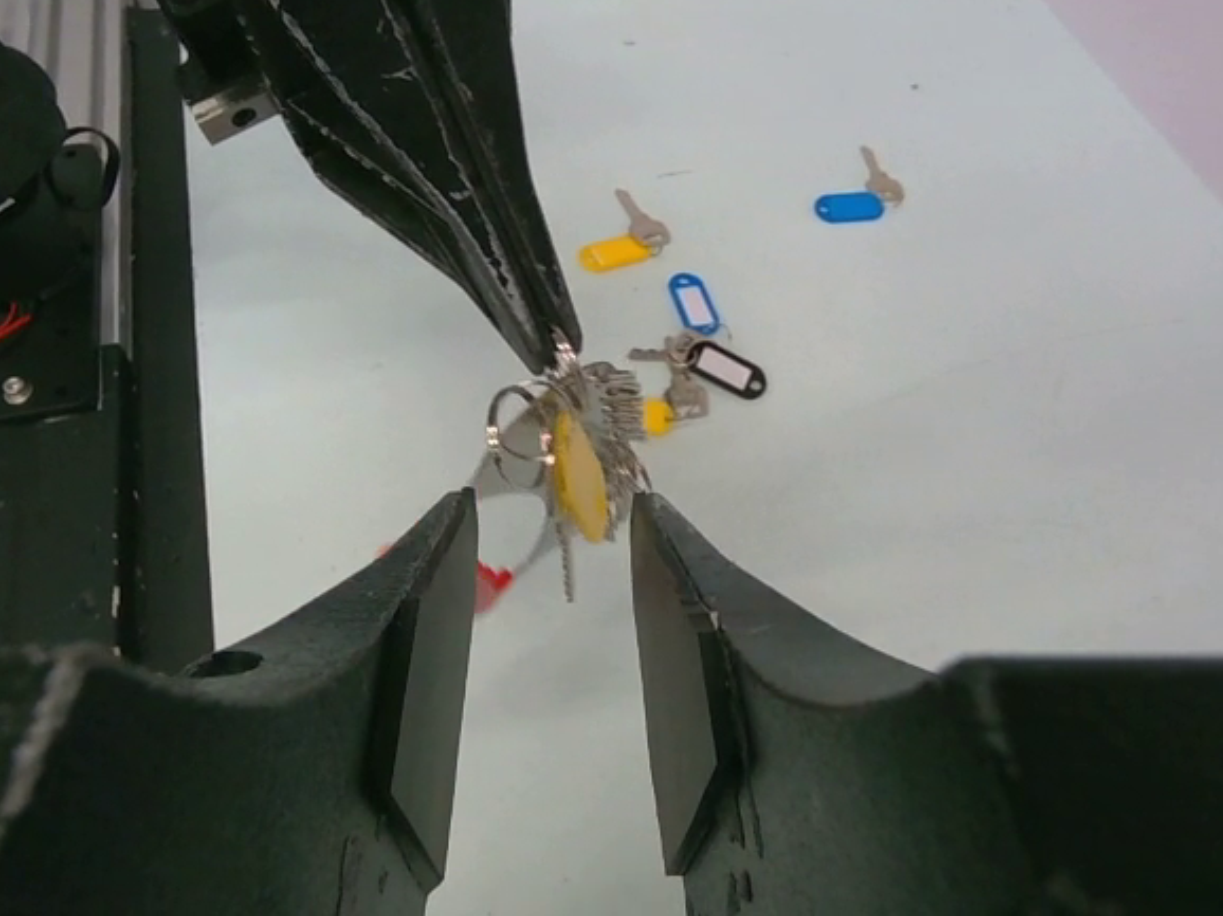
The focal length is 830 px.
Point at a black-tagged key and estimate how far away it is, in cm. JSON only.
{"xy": [716, 367], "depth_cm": 47.1}
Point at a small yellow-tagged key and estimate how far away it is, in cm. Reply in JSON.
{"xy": [614, 252], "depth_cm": 51.4}
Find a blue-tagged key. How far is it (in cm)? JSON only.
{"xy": [843, 208], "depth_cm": 54.9}
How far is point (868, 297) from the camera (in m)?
0.516
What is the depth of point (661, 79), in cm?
60.8
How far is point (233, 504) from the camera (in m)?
0.417
